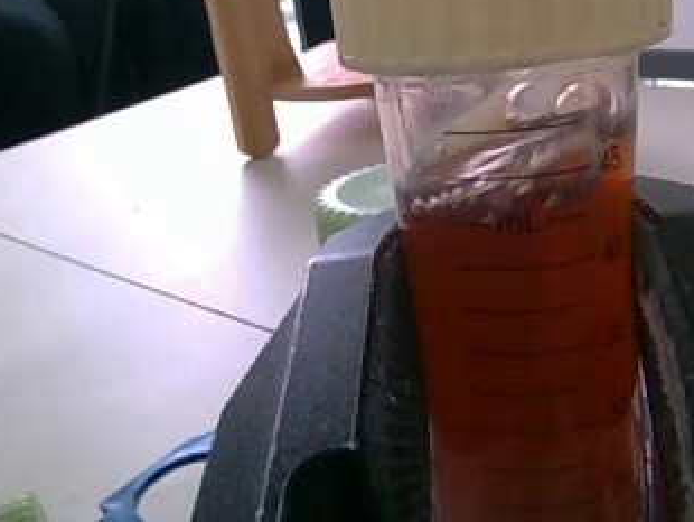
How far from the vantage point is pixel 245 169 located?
603 millimetres

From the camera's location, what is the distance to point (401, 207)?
0.087m

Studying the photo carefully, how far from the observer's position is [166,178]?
598 mm

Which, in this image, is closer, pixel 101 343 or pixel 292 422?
pixel 292 422

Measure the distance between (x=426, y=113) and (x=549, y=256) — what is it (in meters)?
0.018

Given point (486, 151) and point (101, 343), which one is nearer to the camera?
point (486, 151)

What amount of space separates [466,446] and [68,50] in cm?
98.9

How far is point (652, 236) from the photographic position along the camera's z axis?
3.20 inches

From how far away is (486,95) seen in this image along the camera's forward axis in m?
0.077

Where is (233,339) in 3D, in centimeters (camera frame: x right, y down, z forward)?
(-4.9, 3.4, 39.0)

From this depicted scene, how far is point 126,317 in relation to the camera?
41.5 cm

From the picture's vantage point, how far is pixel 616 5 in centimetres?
7.3

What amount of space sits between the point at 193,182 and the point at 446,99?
52.3 centimetres

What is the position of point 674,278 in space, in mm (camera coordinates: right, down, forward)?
(28, 2, 74)

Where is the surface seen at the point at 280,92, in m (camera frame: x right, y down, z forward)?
(-0.045, -0.117, 0.606)

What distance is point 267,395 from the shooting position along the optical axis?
0.235 ft

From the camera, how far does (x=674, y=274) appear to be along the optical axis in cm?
7.4

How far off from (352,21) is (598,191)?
28 mm

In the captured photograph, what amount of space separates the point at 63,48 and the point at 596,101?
992 millimetres

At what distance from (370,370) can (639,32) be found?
37 millimetres
